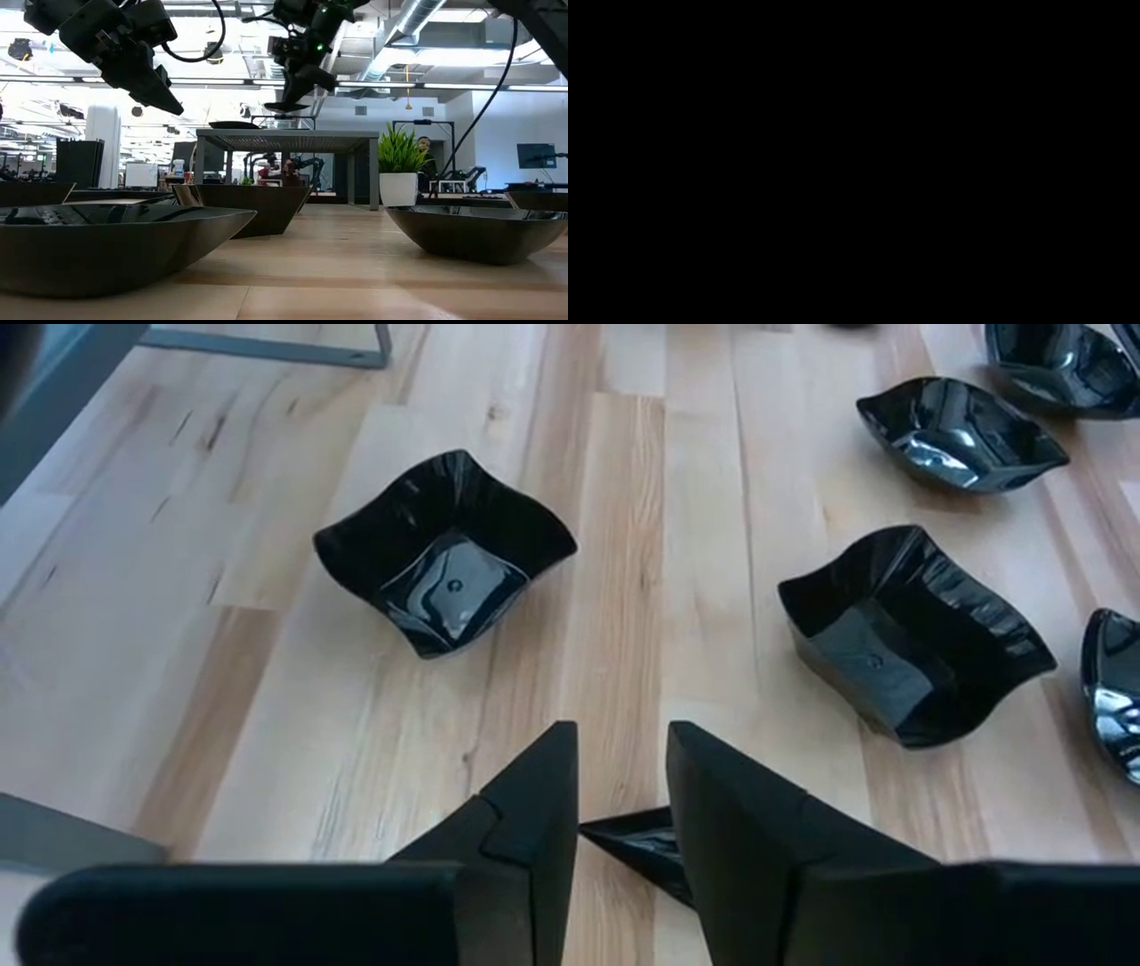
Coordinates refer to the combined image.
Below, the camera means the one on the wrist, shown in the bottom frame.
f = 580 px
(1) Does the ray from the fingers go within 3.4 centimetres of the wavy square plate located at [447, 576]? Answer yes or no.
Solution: no
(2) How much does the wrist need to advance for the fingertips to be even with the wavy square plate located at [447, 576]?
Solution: Around 17.2 centimetres to go.
